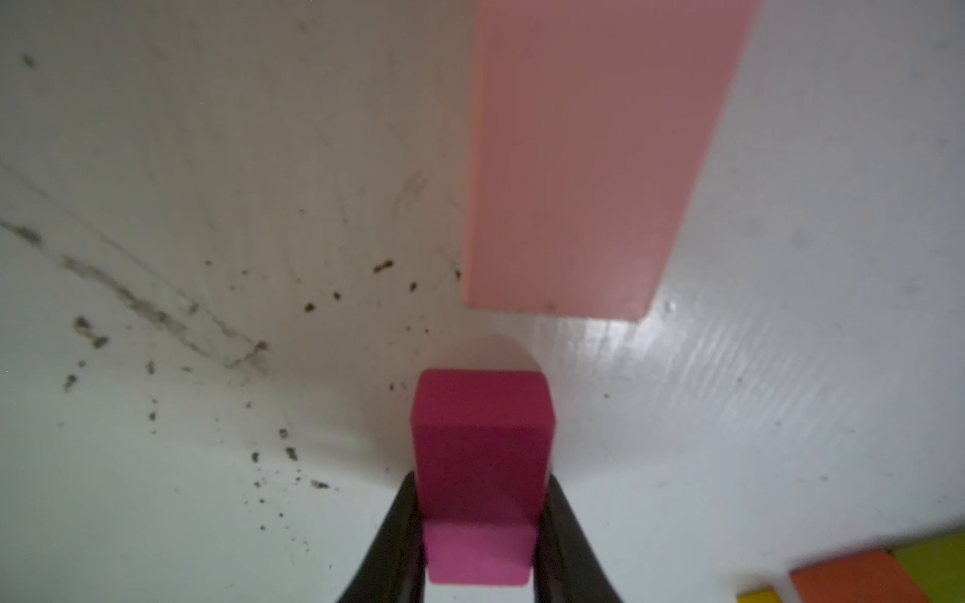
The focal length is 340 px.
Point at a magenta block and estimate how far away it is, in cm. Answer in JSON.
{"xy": [483, 417], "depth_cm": 6.7}
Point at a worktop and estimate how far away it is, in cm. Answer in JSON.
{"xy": [156, 523], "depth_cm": 10.9}
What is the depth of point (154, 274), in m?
0.066
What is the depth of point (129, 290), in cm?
6.8
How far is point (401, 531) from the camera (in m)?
0.071
